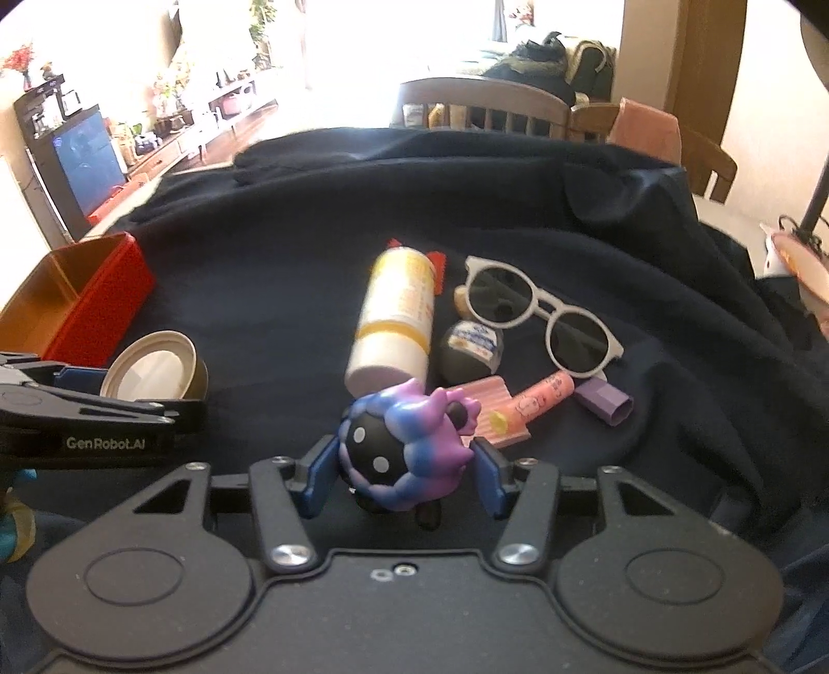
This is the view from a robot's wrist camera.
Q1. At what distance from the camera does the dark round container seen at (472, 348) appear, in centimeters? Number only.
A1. 23.8

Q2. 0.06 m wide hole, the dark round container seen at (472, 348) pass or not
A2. yes

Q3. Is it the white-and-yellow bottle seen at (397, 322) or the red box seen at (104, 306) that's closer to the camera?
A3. white-and-yellow bottle

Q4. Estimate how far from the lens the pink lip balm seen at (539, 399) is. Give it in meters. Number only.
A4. 0.212

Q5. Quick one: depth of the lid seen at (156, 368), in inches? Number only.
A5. 7.9

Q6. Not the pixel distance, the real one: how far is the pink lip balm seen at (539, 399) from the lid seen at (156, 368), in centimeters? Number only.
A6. 23.0

